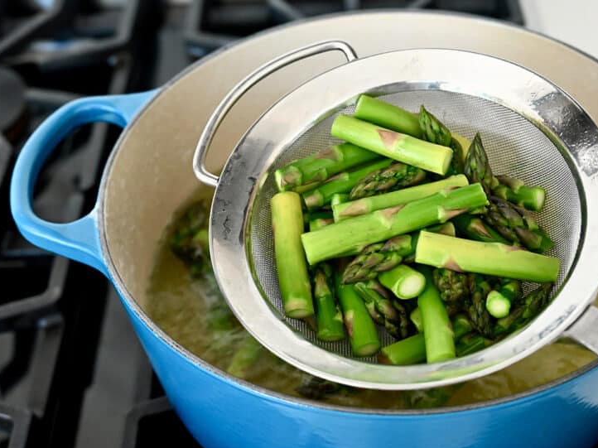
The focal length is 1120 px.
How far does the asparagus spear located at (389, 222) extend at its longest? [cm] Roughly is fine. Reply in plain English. About 9 cm.
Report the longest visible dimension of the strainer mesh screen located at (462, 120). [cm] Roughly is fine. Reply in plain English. 16 cm end to end.
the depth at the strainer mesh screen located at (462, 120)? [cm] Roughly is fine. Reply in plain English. Maybe 60 cm.
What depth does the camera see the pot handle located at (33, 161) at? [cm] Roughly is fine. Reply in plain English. Roughly 54 cm from the viewpoint.
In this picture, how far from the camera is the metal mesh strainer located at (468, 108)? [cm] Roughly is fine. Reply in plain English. Approximately 59 cm.
